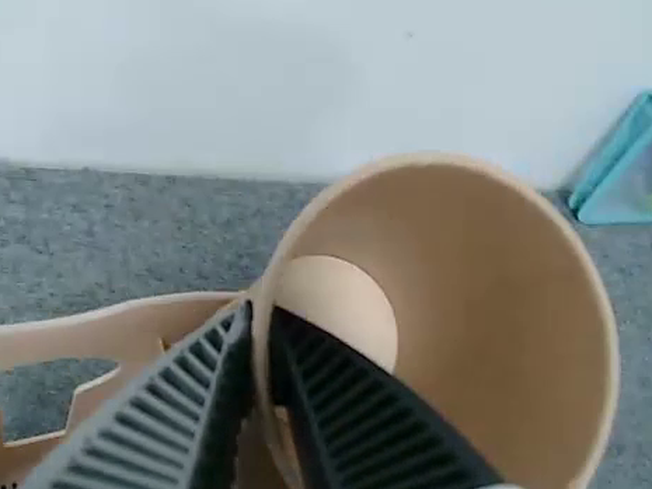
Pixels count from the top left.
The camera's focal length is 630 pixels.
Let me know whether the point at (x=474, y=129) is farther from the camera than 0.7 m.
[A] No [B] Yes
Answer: A
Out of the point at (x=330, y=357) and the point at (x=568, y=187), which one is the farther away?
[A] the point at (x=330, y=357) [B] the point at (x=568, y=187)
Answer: B
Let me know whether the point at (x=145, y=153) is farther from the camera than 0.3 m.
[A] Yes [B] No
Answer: A
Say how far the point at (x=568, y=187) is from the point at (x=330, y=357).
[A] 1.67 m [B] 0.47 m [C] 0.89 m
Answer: B
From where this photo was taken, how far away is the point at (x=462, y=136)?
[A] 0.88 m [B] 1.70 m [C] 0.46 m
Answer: C
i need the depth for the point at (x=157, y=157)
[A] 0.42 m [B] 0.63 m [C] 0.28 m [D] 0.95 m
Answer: A
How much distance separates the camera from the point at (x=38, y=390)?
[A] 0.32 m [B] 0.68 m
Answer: A
